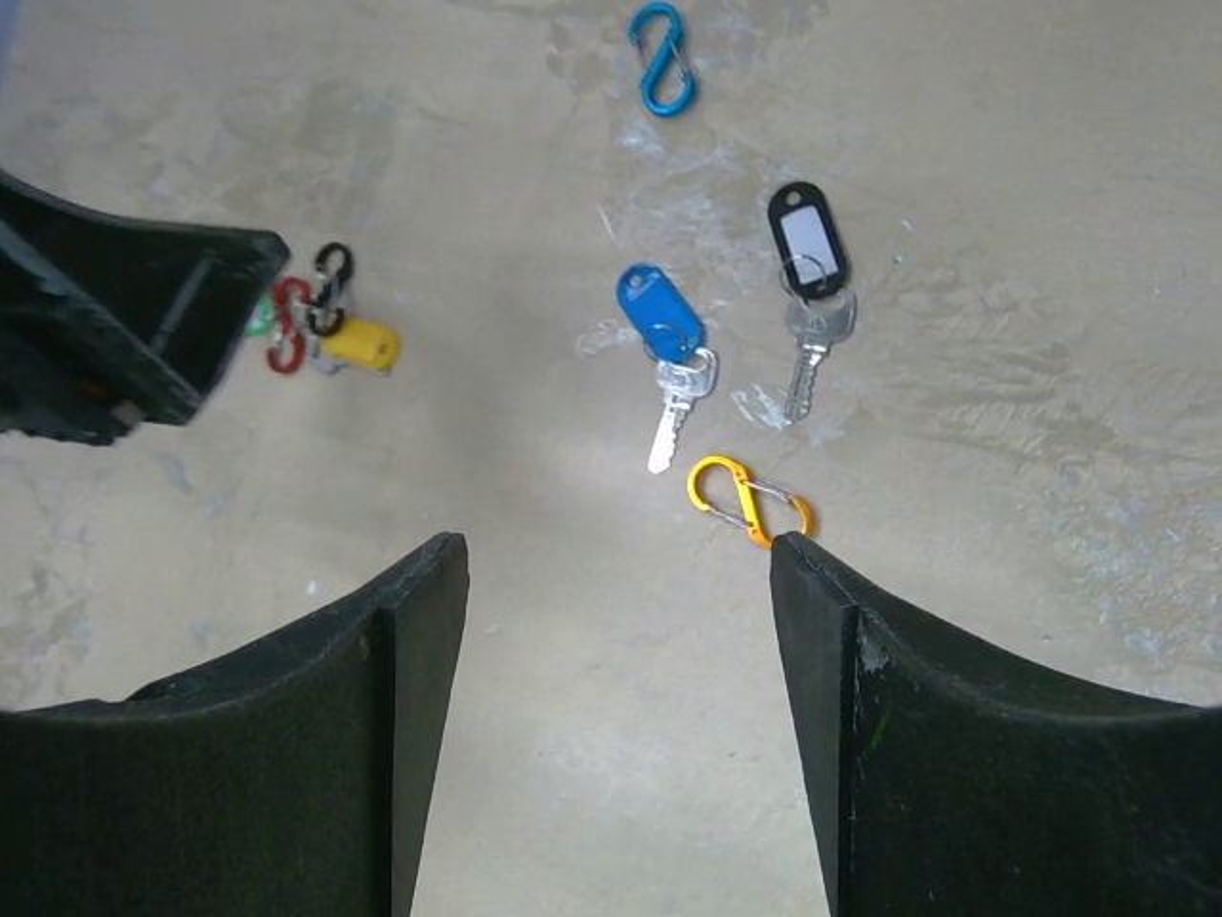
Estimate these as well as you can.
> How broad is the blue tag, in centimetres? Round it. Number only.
2
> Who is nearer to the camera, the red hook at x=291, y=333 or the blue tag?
blue tag
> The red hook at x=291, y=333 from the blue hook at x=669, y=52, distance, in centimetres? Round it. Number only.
23
